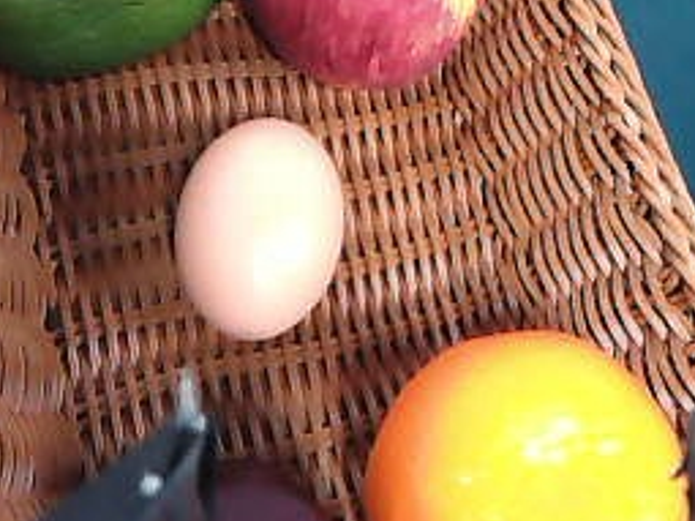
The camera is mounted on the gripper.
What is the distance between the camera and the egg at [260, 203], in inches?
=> The egg at [260, 203] sits about 12.4 in away.
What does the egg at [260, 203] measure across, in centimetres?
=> Close to 4.2 cm.
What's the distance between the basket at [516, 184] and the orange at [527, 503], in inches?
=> approx 4.5 in
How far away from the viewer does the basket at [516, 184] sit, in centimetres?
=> Somewhere near 37.0 cm.
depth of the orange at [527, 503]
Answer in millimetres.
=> Somewhere near 280 mm.
